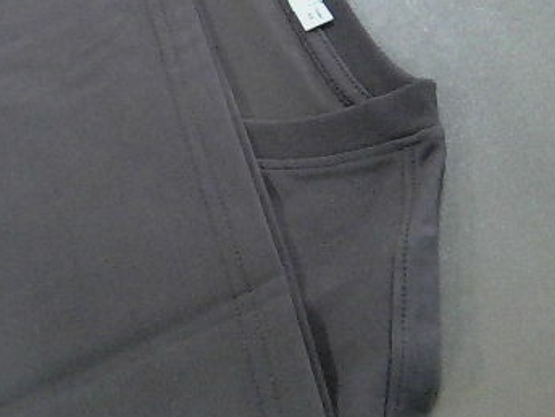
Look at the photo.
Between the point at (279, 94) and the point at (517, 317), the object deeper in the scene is the point at (279, 94).
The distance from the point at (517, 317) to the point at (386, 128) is 7.9cm.
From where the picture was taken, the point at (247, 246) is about 27.5cm away.
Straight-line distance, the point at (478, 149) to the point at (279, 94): 7.6cm.
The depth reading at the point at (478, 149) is 27.1cm.
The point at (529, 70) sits 27.6cm from the camera.
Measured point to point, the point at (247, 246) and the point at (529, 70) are 11.9cm apart.
